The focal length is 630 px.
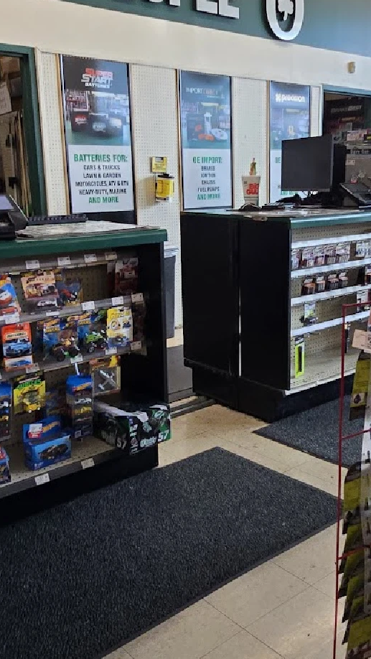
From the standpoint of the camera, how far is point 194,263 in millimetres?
4218

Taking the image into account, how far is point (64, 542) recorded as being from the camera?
2.73 meters

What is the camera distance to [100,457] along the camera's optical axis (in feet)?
9.96

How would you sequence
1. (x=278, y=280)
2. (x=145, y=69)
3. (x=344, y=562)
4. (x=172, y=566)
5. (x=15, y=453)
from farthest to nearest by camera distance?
(x=145, y=69), (x=278, y=280), (x=15, y=453), (x=172, y=566), (x=344, y=562)

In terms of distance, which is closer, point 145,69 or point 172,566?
point 172,566

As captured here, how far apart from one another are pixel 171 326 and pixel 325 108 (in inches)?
175

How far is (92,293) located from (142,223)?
2552 mm

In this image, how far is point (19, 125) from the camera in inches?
204

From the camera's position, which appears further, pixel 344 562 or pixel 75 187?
pixel 75 187

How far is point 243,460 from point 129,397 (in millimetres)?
707

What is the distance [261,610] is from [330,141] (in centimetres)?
297

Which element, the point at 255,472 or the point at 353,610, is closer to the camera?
the point at 353,610

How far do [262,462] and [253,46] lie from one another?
459cm

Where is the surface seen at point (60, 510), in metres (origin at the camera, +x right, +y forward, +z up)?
(-0.59, 3.00, -0.85)

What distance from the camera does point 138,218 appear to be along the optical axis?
5677 millimetres

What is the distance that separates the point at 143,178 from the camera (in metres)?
5.65

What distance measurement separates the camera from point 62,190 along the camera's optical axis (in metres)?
5.19

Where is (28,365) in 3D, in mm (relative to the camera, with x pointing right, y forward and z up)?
(-678, 2771, -154)

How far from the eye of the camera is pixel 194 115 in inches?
233

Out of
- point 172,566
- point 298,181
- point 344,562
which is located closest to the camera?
point 344,562

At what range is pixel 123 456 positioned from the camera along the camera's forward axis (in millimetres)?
3181

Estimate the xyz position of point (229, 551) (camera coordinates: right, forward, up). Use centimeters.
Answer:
(18, 259, -91)

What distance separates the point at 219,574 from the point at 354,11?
23.0 feet
